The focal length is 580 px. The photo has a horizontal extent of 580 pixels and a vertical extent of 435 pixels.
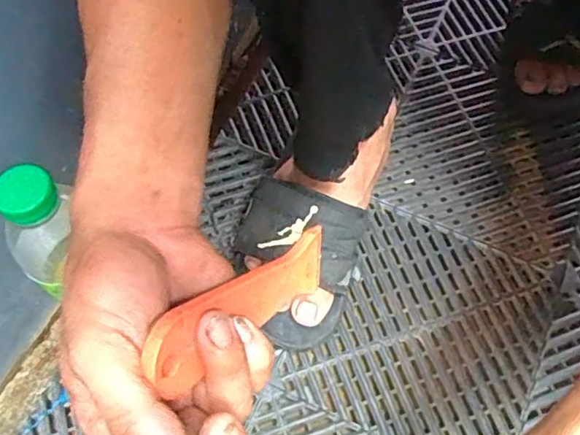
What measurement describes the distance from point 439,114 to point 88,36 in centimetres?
40.2

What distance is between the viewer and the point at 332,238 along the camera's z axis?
48.7 cm

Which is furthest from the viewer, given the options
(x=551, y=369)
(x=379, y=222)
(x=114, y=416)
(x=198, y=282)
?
(x=379, y=222)

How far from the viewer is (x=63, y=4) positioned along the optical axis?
1.211ft

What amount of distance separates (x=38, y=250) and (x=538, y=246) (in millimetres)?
426

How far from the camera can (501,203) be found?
561 millimetres

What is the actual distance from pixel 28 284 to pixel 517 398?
0.408 meters

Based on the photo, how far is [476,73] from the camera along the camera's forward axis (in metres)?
0.629

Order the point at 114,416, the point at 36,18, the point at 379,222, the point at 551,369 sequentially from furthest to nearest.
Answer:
1. the point at 379,222
2. the point at 551,369
3. the point at 36,18
4. the point at 114,416

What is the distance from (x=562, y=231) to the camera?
21.42 inches

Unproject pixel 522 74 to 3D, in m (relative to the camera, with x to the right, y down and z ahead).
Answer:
(0.235, -0.144, 0.589)

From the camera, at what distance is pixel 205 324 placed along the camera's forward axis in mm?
242

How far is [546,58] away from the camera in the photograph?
1.948 feet

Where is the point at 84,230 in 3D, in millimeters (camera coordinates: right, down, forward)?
(-91, 6, 259)

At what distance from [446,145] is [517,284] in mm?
154

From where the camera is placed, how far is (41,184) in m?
0.315

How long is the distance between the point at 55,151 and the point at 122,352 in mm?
252

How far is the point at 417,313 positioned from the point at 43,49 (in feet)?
1.179

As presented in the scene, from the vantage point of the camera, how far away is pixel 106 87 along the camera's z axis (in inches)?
11.27

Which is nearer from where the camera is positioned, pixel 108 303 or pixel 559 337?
pixel 108 303

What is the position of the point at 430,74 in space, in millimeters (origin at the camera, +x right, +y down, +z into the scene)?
(150, -153, 622)

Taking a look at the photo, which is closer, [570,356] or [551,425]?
[551,425]

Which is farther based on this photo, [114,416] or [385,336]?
[385,336]
